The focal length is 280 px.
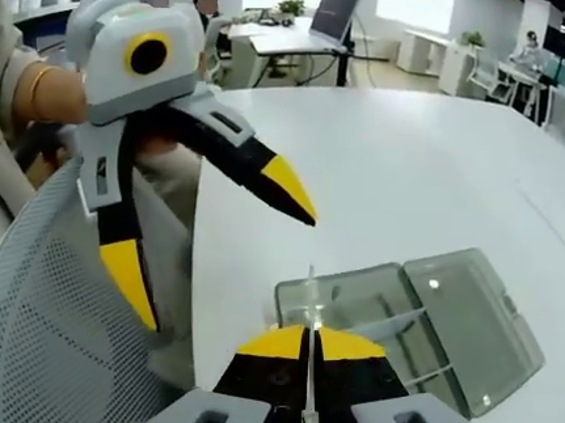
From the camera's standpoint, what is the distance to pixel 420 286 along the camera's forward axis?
232 mm

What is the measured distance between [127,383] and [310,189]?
0.324m

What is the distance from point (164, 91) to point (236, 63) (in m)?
2.612

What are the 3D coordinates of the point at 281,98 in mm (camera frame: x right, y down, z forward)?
(-7, -281, 655)

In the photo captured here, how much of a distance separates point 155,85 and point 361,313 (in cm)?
25.3

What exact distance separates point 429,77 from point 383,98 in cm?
411.3

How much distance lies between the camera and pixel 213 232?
0.326 metres

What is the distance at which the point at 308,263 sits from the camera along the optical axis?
0.961 feet

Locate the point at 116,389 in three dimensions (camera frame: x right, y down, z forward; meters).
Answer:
(-0.137, 0.141, 0.157)

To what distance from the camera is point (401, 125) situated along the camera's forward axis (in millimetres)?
562

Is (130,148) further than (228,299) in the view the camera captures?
No

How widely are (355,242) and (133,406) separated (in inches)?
11.34

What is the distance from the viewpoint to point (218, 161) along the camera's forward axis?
0.598ft

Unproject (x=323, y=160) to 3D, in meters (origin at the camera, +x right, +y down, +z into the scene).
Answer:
(0.065, -0.083, 0.443)

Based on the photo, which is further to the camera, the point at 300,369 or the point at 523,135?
the point at 523,135

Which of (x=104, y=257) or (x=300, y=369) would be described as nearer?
(x=300, y=369)

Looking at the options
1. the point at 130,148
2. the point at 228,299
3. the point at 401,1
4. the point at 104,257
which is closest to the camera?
the point at 104,257

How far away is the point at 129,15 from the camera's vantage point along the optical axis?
0.106 metres

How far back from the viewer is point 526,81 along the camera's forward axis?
208.5cm

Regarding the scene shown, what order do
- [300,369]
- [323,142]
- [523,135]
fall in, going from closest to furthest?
[300,369] < [323,142] < [523,135]

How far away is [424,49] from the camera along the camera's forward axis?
11.294 feet

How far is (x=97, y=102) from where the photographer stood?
0.409 feet

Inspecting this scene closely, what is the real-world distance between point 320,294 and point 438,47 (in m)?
4.715
